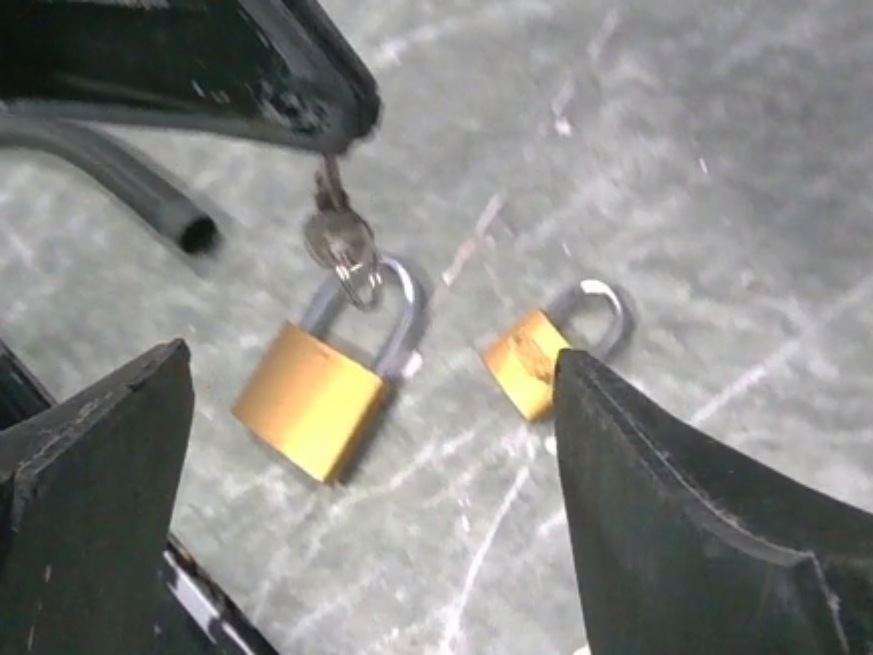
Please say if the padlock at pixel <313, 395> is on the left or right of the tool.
left
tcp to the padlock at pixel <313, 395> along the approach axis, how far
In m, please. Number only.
0.117
